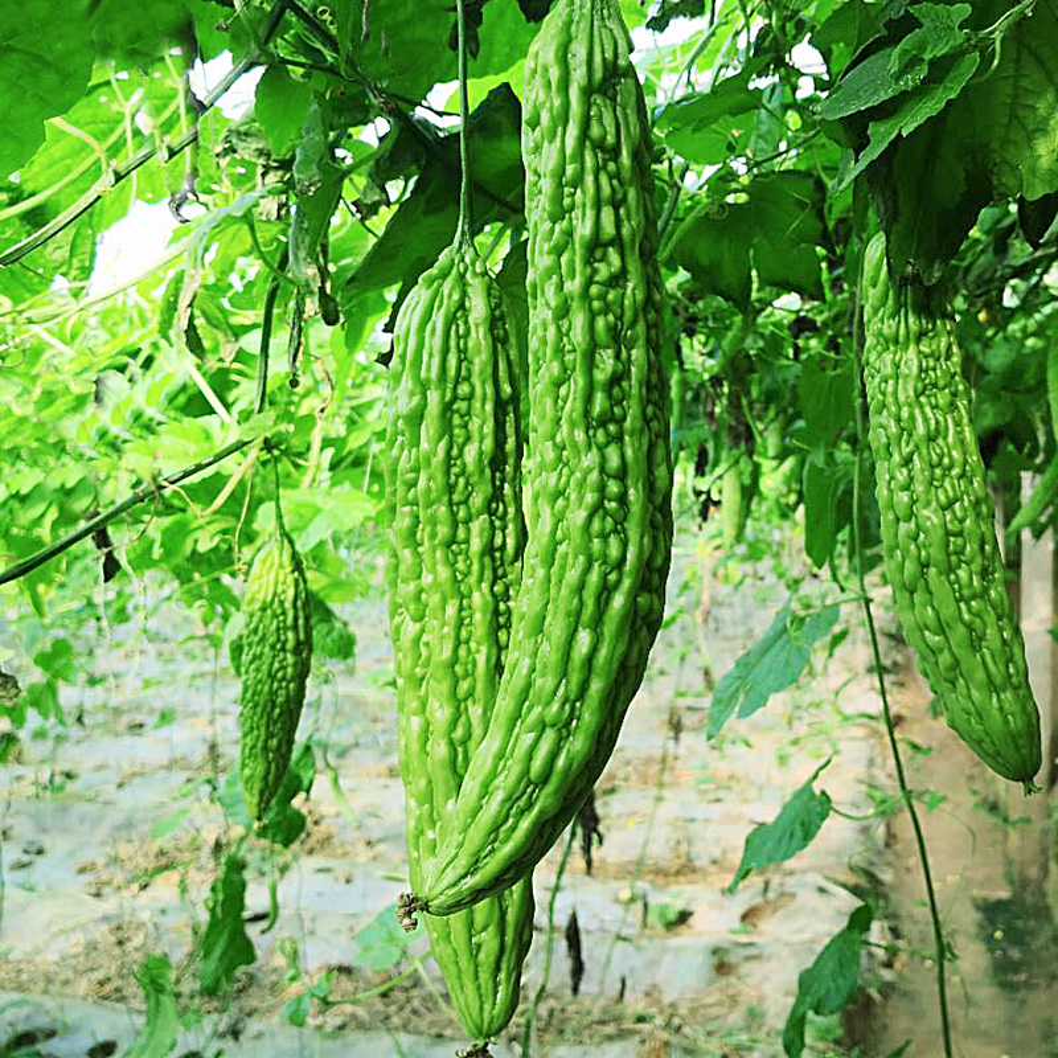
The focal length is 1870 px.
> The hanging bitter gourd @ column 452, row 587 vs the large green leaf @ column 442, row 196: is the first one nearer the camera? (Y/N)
Y
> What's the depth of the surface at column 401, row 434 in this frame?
~657 millimetres
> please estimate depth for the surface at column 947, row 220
~687 millimetres
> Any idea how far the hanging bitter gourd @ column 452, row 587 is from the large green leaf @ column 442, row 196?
~237 millimetres
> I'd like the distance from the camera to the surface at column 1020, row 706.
~754 millimetres
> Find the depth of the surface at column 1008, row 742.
~752 millimetres
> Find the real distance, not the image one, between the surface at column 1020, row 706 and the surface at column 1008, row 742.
~15 millimetres
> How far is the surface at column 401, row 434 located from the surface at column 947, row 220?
~216 millimetres
